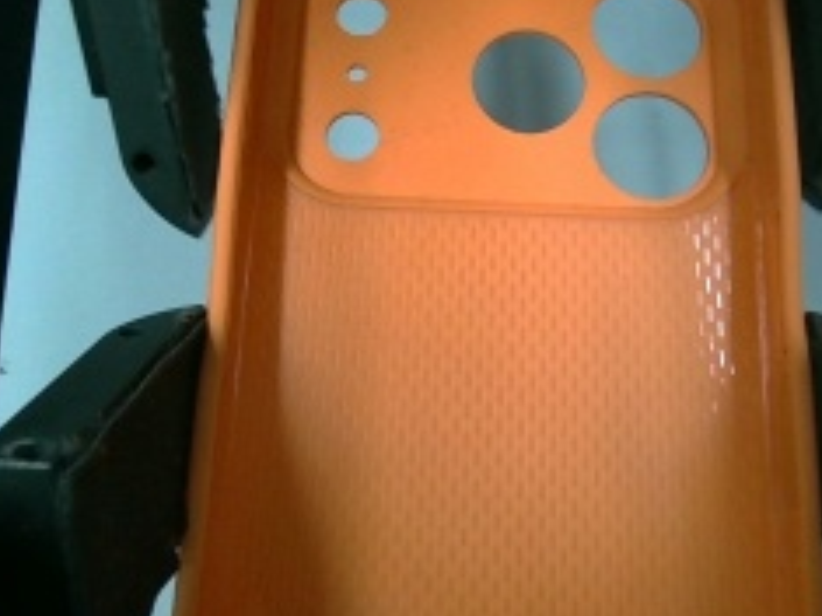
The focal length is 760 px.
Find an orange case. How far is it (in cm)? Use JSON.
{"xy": [508, 512], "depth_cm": 8.6}
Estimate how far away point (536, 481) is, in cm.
8.7
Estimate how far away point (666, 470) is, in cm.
8.6
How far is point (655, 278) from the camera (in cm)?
9.2
